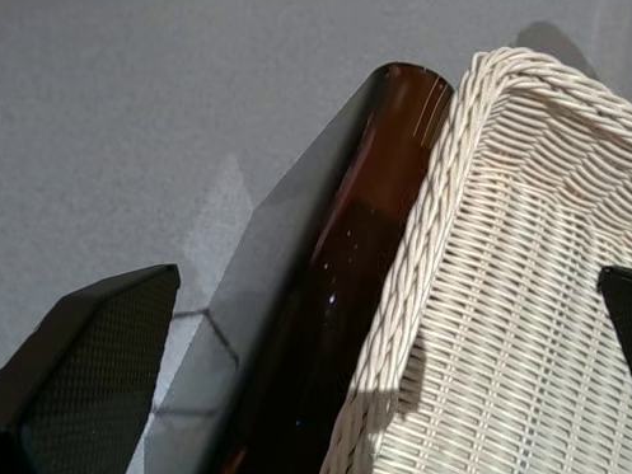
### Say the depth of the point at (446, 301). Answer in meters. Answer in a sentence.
It's 0.242 m away.

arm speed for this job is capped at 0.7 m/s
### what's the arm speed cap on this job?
The arm speed is capped at 0.7 m/s.

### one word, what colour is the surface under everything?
grey

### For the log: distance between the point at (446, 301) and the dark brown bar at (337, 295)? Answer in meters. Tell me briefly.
Somewhere around 0.054 m.

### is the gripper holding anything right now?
It doesn't look like it, the jaws are wide open with nothing clamped between them.

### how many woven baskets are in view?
just one

